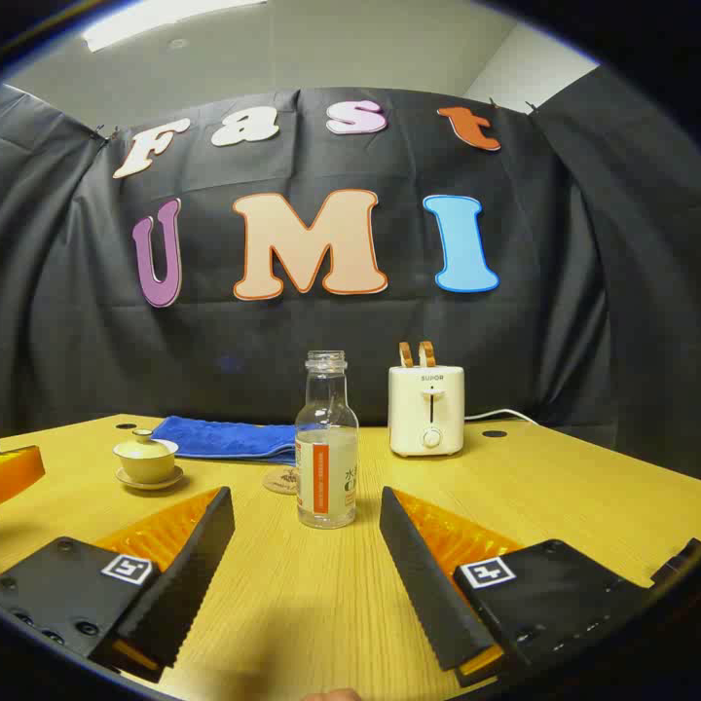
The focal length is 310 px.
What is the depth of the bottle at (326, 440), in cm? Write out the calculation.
True span: about 5.9 cm
Edges: (295, 440), (357, 440)
Span in pixels = 357 - 295 = 62 px
Depth = focal length * true span / span in pixels = 310 * 5.9 / 62 = 29.5 cm
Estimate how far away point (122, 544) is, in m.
0.078
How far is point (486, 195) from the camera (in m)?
0.663
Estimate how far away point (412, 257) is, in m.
0.698
